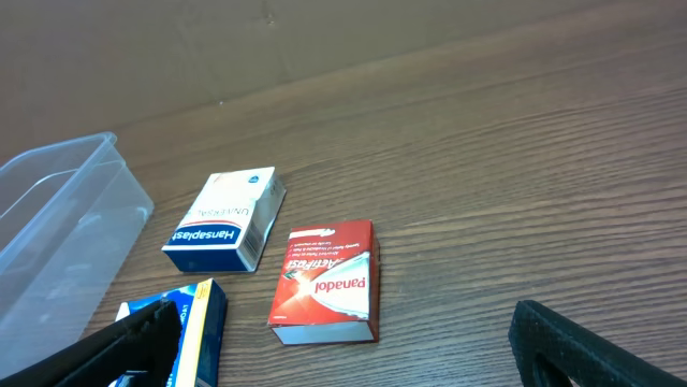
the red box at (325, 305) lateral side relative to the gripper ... left
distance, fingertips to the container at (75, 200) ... 0.323 metres
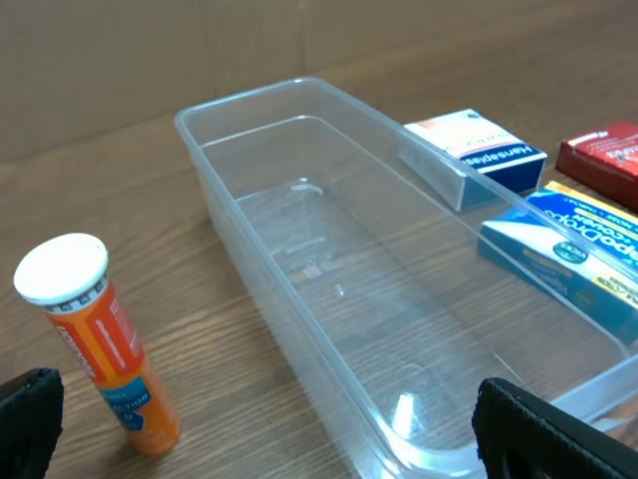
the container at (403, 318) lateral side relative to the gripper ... right
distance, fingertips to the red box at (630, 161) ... 0.400 metres
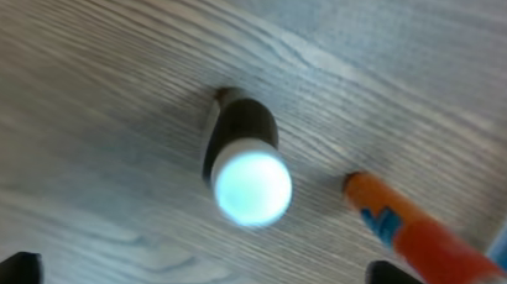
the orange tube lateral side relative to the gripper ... right
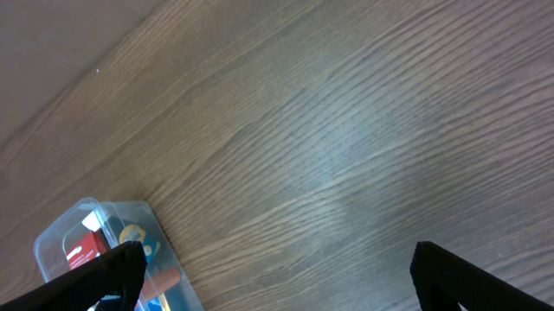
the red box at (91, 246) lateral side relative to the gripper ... left
